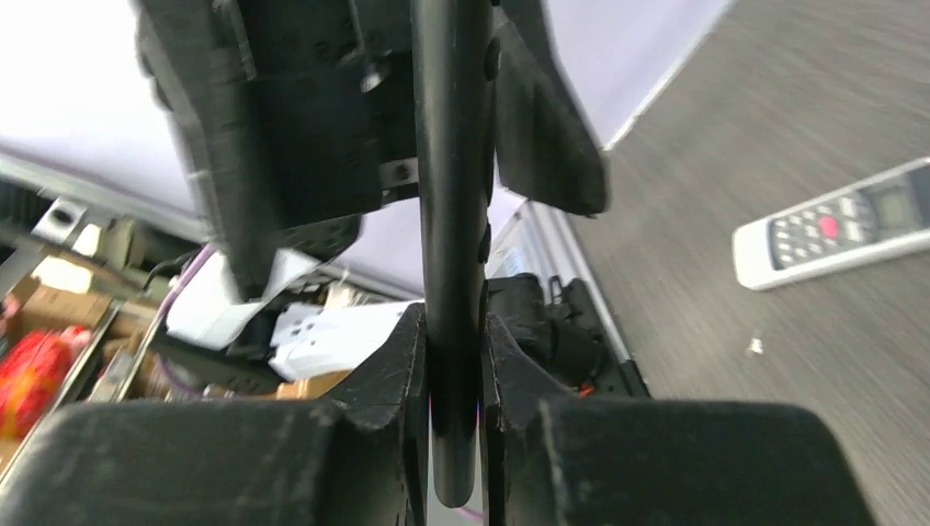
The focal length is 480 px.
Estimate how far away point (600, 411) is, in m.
0.034
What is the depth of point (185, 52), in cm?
11.6
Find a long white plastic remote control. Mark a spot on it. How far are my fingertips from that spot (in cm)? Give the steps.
Where the fingertips would meet: pixel (457, 318), depth ≈ 14.9 cm
Long white plastic remote control: pixel (857, 227), depth ≈ 30.8 cm
Forward = object depth - fingertip depth = 30.8 - 14.9 = 15.9 cm
Right of the fingertips ≈ 25.9 cm
Down from the fingertips ≈ -4.1 cm
Straight-line distance = sqrt(forward^2 + right^2 + down^2) = sqrt(15.9^2 + 25.9^2 + (-4.1)^2) = 30.7 cm
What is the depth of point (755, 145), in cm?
41.4
